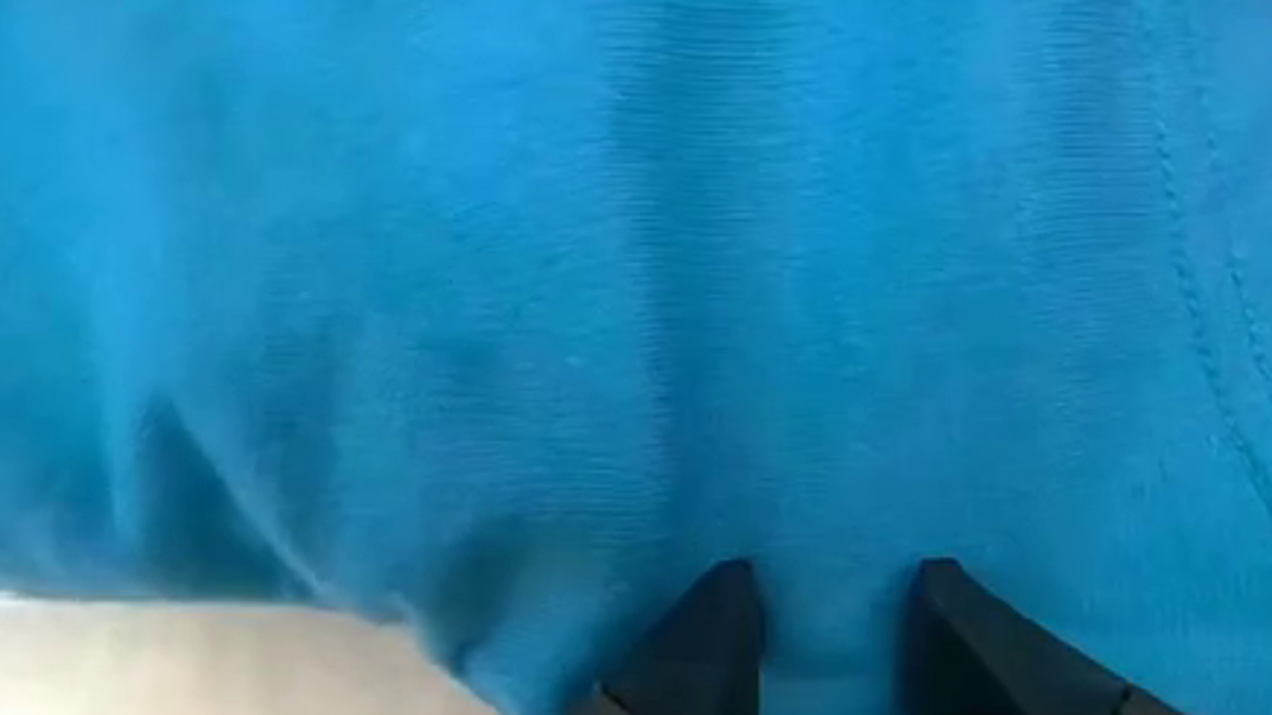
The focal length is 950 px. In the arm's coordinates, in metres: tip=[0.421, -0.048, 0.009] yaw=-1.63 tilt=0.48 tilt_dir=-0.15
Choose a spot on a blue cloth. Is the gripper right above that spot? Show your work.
Blue cloth: pixel (427, 272)
Going straight down, the gripper lands at: (822, 608)
Error right in the picture ≈ -0.045 m
Error up in the picture ≈ 0.036 m
Picture right, in the arm's axes = (cos(yaw), sin(yaw)) = (cos(-1.63), sin(-1.63)) = (-0.059, -0.998)
Picture up, in the arm's axes = (-sin(yaw), cos(yaw)) = (0.998, -0.059)
Move = error right × picture right + error up × picture up = -0.045 × (-0.059, -0.998) + 0.036 × (0.998, -0.059) = (0.039, 0.043) m
Goal = tip + move = (0.421, -0.048) + (0.039, 0.043) = (0.460, -0.005) m
Length of the move = √(0.039² + 0.043²) = 0.058 m
Lined up (within 0.02 m)? 0.058 ≥ 0.02, so no
